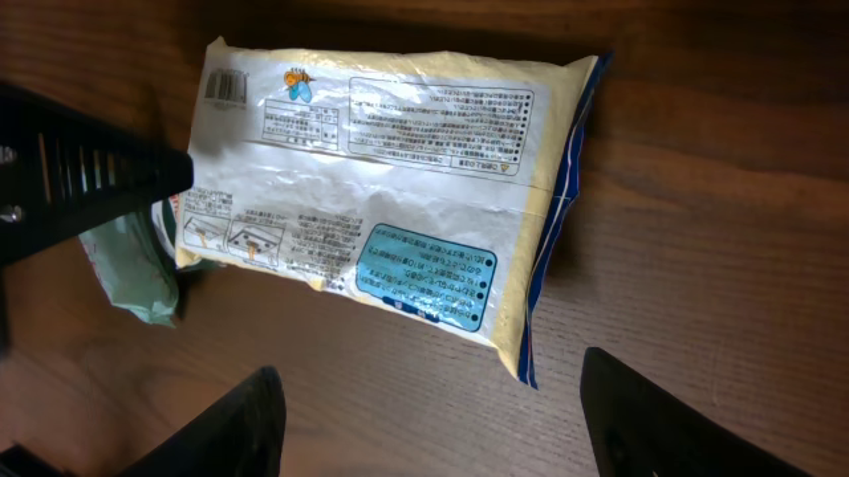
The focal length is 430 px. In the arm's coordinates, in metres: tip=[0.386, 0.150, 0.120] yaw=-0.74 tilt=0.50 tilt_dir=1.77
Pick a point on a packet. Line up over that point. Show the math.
Packet: at (385, 191)
Spot straight below the gripper: (503, 302)
Gap right in the picture ≈ -0.055 m
Gap up in the picture ≈ 0.041 m
Picture right, in the arm's axes = (cos(yaw), sin(yaw)) = (cos(-0.74), sin(-0.74)) = (0.738, -0.674)
Picture up, in the arm's axes = (-sin(yaw), cos(yaw)) = (0.674, 0.738)
Move = gap right · picture right + gap up · picture up = -0.055 · (0.738, -0.674) + 0.041 · (0.674, 0.738) = (-0.013, 0.067) m
Goal = tip + move = (0.386, 0.150) + (-0.013, 0.067) = (0.373, 0.217) m
Distance to move = √((-0.013)² + 0.067²) = 0.068 m
Lined up to begin with (within 0.02 m)? 0.068 ≥ 0.02, so no
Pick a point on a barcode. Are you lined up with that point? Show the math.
Barcode: at (228, 80)
Spot straight below the gripper: (503, 302)
Gap right in the picture ≈ -0.132 m
Gap up in the picture ≈ 0.093 m
Picture right, in the arm's axes = (cos(yaw), sin(yaw)) = (cos(-0.74), sin(-0.74)) = (0.738, -0.674)
Picture up, in the arm's axes = (-sin(yaw), cos(yaw)) = (0.674, 0.738)
Move = gap right · picture right + gap up · picture up = -0.132 · (0.738, -0.674) + 0.093 · (0.674, 0.738) = (-0.035, 0.158) m
Goal = tip + move = (0.386, 0.150) + (-0.035, 0.158) = (0.351, 0.308) m
Distance to move = √((-0.035)² + 0.158²) = 0.162 m
Lined up (within 0.02 m)? 0.162 ≥ 0.02, so no
